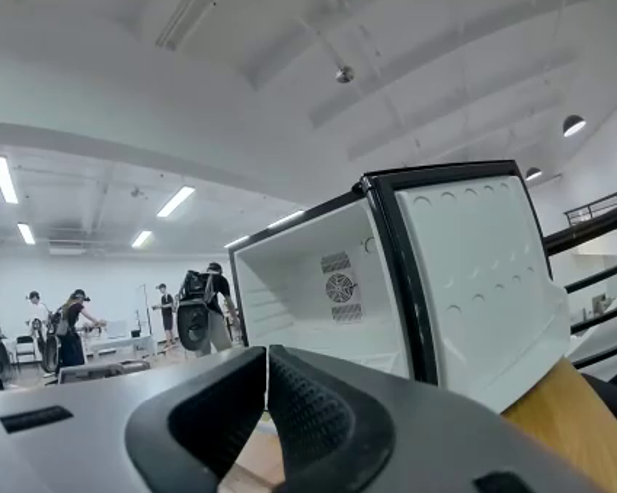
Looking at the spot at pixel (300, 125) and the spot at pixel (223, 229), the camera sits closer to the spot at pixel (300, 125).
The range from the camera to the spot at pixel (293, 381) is 8 cm.
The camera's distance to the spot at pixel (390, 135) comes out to 355 cm.
